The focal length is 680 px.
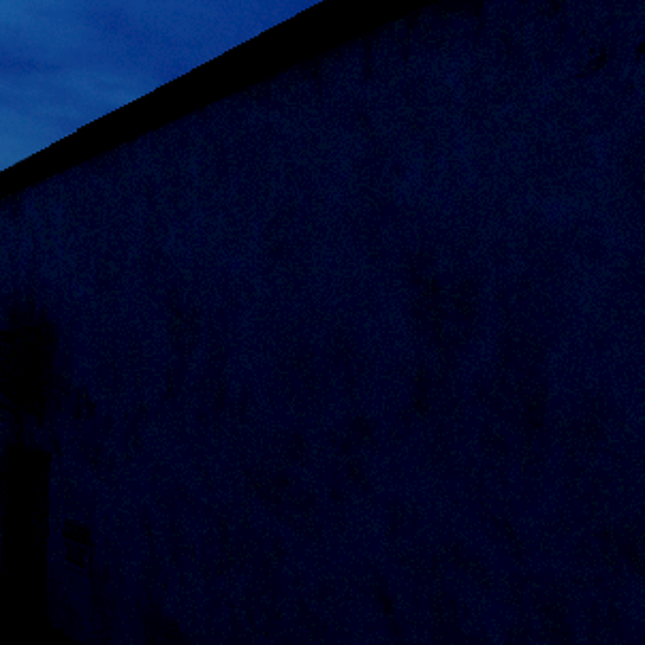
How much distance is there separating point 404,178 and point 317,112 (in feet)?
2.88

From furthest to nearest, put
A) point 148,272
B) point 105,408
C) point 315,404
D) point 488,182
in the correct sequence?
point 105,408 > point 148,272 > point 315,404 > point 488,182

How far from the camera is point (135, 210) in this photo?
588 centimetres

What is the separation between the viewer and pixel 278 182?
435cm

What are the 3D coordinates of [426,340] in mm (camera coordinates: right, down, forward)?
(520, 83, 3424)

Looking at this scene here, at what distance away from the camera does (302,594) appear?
4277 millimetres

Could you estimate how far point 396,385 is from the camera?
3.61 m

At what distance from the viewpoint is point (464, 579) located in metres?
3.31

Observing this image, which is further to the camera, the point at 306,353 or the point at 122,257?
the point at 122,257

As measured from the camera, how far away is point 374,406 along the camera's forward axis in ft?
12.3

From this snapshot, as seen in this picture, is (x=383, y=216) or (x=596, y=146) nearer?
(x=596, y=146)

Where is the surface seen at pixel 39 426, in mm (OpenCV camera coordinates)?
(-2543, 874, 7370)

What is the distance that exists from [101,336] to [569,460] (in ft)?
14.9

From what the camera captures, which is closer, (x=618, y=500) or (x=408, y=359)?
(x=618, y=500)

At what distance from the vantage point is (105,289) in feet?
20.7

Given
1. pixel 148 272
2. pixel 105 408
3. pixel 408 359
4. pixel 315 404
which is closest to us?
pixel 408 359

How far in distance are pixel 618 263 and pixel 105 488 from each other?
16.0 feet

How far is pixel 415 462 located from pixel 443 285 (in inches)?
34.9

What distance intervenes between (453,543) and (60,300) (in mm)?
4927

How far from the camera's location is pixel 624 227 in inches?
99.6

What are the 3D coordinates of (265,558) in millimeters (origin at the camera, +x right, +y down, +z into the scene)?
(-283, 1355, 4546)

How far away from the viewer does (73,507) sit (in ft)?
22.2

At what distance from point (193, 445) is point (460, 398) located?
2.47m
